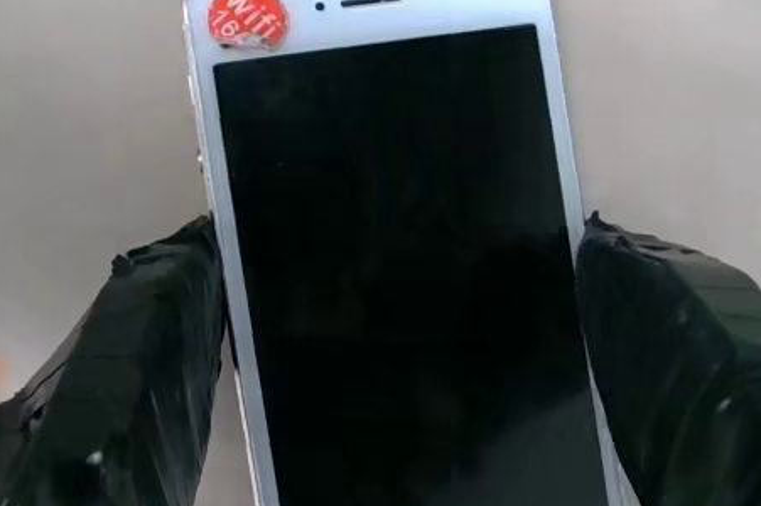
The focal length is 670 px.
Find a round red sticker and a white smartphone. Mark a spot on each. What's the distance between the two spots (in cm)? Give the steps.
Round red sticker: pixel (247, 14), depth ≈ 9.9 cm
White smartphone: pixel (373, 80), depth ≈ 9.9 cm
Gap in the image plane ≈ 2.1 cm
Depth gap = 9.9 - 9.9 = 0.0 cm
Straight-line distance = √(gap in the image plane² + depth gap²) = √(2.1² + 0.0²) = 2.1 cm
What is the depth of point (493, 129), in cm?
10.0
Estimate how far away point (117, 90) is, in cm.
10.2
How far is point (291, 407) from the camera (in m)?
0.09
